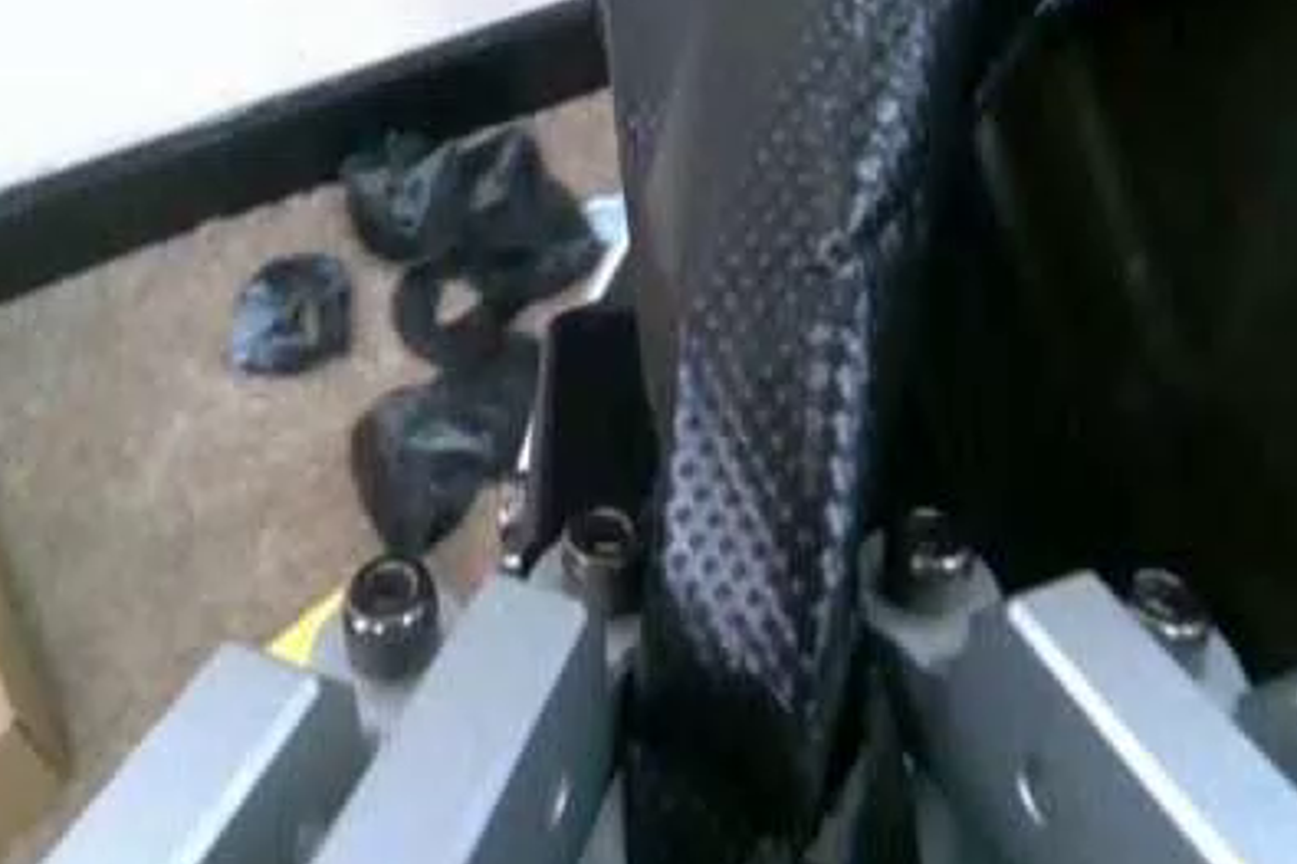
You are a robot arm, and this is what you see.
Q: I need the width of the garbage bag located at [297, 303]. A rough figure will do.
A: 6 cm
